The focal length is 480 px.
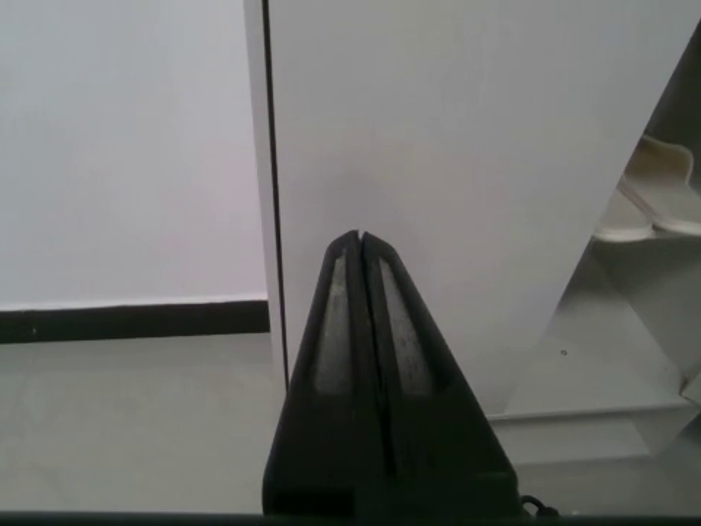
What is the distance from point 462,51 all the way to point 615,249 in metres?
0.573

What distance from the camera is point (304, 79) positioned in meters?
0.262

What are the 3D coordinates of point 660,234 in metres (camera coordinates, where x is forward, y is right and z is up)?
(0.472, 0.293, 0.027)

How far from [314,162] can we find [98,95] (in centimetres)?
36.6

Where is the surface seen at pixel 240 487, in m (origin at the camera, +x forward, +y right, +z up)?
(0.616, -0.146, -0.295)

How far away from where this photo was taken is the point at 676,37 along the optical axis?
0.282 m

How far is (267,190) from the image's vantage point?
29.7 cm

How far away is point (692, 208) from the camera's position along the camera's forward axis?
0.482 meters

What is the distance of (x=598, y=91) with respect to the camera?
0.975ft

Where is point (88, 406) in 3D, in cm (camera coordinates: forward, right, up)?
(67.8, -38.7, -21.2)

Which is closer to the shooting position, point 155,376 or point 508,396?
point 508,396

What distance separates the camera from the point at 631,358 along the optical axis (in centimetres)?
62.8

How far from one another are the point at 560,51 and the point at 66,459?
0.724 metres

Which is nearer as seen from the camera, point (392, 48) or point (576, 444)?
point (392, 48)

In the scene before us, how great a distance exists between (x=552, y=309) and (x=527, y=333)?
35 millimetres

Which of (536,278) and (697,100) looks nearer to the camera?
(536,278)

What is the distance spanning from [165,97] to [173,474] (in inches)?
18.84

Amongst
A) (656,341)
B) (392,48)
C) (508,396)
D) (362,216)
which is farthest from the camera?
(656,341)

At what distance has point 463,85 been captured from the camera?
281 mm

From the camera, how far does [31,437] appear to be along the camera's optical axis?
641 millimetres

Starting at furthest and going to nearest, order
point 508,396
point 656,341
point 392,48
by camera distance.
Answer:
point 656,341, point 508,396, point 392,48

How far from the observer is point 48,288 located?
2.263 feet

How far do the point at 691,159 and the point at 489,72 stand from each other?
0.379 m
